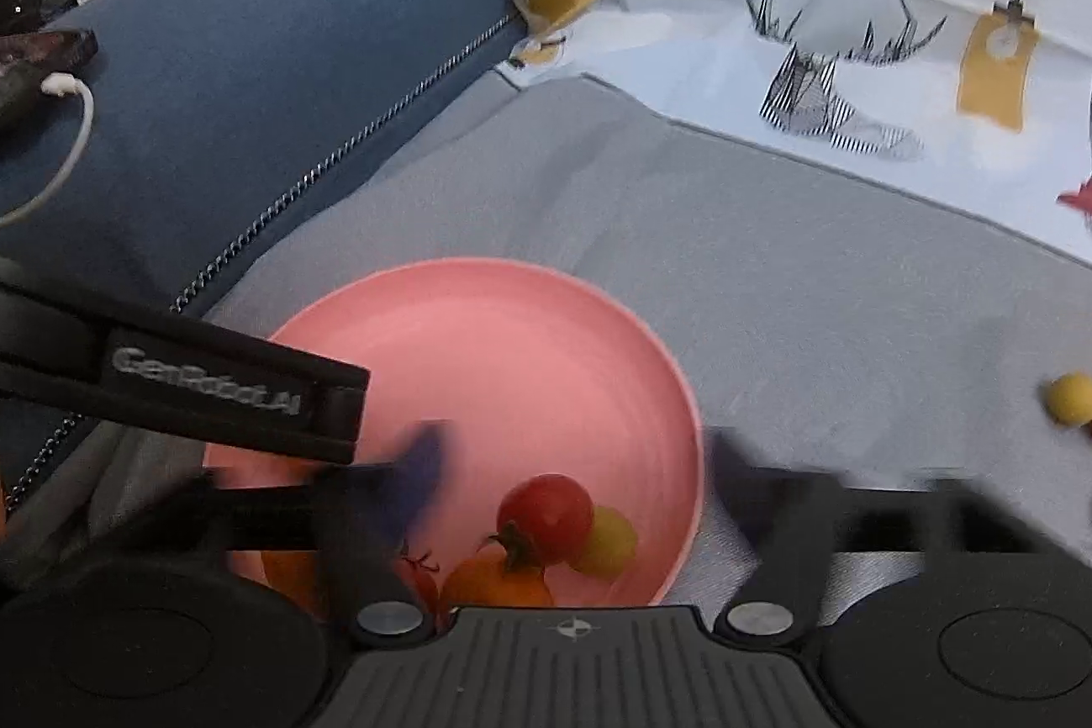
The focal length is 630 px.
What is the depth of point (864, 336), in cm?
28.2
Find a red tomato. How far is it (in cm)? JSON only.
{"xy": [547, 512], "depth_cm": 19.1}
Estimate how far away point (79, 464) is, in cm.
20.3
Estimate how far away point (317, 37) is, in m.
0.305
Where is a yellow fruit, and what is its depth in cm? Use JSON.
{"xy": [1070, 398], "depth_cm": 23.1}
